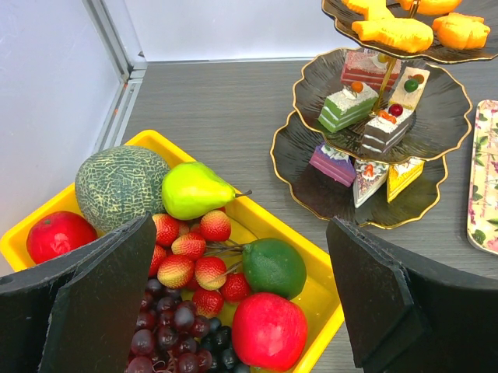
<question>What is the lateral distance, with direction, from the gripper tips to the floral rectangular tray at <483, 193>, in millimetres? A rough figure will do. Return JSON. Count right as positive.</question>
<answer>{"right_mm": 342}</answer>
<question>Does the orange pastry at <408, 35> lie closer than 100 millimeters to the tips of the claw? Return JSON.</question>
<answer>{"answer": false}</answer>
<question>How much more must the gripper move forward for its fingers to be level with the floral rectangular tray, in millimetres? A rough figure will do. Return JSON.</question>
<answer>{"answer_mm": 187}</answer>
